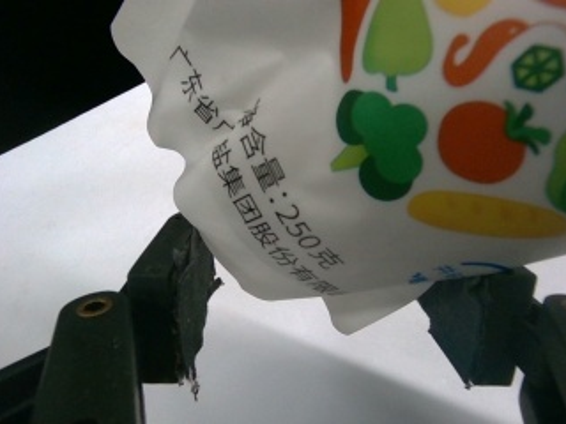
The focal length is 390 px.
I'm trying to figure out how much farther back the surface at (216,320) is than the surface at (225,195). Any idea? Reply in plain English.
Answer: Depth difference is 9.3 cm.
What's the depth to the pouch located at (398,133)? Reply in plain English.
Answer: About 5.1 cm from the camera.
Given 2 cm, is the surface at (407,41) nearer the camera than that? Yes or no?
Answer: no
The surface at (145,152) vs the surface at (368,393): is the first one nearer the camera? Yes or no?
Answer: no
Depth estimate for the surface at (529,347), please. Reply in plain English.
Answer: Looks like 6.8 cm.
